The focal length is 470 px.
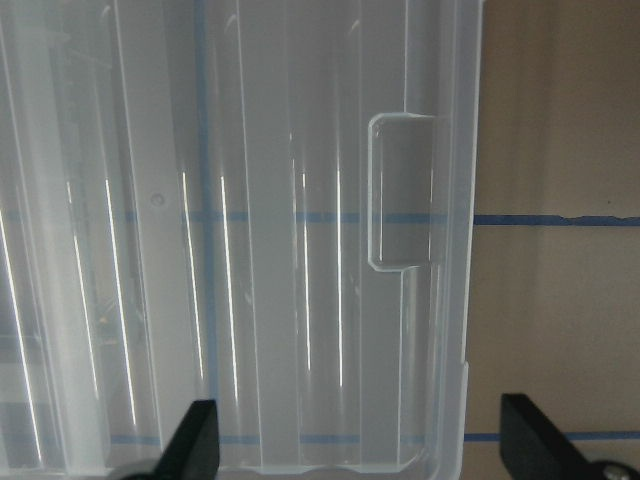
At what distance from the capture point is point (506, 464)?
14.3 cm

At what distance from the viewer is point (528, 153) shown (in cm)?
44.0

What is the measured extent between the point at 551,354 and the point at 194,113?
0.43 meters

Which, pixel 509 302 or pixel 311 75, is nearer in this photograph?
pixel 311 75

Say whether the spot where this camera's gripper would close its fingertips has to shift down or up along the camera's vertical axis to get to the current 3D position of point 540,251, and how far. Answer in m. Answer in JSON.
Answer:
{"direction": "up", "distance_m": 0.046}

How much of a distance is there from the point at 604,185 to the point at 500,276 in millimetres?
131

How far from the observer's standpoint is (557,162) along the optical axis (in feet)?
1.45

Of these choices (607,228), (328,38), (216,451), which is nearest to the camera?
(216,451)

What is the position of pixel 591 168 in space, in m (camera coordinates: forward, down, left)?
(0.445, -0.069, -0.258)

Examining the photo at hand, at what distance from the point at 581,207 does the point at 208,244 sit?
365mm

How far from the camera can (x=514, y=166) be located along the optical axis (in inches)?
17.41

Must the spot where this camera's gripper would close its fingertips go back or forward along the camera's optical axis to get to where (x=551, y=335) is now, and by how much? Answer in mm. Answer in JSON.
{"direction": "forward", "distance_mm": 322}

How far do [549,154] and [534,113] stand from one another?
0.137ft

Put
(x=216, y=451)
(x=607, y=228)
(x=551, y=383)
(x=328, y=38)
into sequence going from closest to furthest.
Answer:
(x=216, y=451) → (x=328, y=38) → (x=607, y=228) → (x=551, y=383)

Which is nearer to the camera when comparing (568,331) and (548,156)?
(548,156)

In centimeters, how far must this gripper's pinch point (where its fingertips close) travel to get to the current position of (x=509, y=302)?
36.1

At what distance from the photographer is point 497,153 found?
439 millimetres

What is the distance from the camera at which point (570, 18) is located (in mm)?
414

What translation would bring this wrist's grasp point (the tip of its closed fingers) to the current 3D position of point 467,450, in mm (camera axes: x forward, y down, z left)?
(351, 174, -148)

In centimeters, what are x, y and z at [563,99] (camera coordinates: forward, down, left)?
(42.9, -13.0, -22.3)

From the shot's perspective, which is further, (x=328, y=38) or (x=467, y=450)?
(x=467, y=450)

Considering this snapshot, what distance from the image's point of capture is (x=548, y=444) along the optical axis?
0.12 m

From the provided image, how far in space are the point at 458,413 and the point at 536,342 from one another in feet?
0.77

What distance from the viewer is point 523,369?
49.1 cm

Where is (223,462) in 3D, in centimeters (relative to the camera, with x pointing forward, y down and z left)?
(49.5, 23.7, 10.5)

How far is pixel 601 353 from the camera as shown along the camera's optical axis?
489 millimetres

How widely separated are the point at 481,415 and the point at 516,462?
1.329 feet
